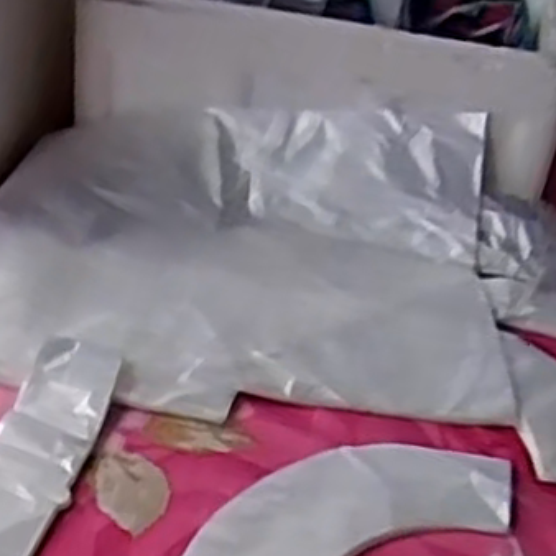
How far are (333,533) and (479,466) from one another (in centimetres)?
11.0

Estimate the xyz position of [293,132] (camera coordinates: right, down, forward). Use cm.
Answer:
(1.2, -11.5, 85.6)

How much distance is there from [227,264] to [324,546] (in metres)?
0.251

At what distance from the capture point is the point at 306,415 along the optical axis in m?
0.672

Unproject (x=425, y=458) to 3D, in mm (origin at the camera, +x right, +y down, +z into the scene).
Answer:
(88, 108, 641)

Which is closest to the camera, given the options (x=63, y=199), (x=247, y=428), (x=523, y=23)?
(x=247, y=428)

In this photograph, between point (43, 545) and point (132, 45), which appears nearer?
point (43, 545)

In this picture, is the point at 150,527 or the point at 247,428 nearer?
the point at 150,527

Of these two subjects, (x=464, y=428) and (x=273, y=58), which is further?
(x=273, y=58)

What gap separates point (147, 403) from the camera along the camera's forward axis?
664mm

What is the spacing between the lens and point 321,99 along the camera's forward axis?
0.858 meters

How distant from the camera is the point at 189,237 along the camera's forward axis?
80.5 cm

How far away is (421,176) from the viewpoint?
0.841m

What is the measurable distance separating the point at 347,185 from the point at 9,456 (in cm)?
36.5

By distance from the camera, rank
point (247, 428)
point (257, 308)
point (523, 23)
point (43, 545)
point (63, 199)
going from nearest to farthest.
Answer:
point (43, 545), point (247, 428), point (257, 308), point (63, 199), point (523, 23)

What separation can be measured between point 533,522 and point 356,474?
10.5 cm

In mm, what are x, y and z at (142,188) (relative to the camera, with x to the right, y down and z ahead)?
(-107, -70, 834)

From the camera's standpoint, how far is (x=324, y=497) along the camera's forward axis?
23.95 inches

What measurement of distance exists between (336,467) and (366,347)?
0.121 meters

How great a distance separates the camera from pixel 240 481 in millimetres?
618

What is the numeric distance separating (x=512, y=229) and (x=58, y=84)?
0.376 meters

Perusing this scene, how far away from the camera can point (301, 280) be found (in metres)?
0.770

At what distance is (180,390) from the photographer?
671 millimetres
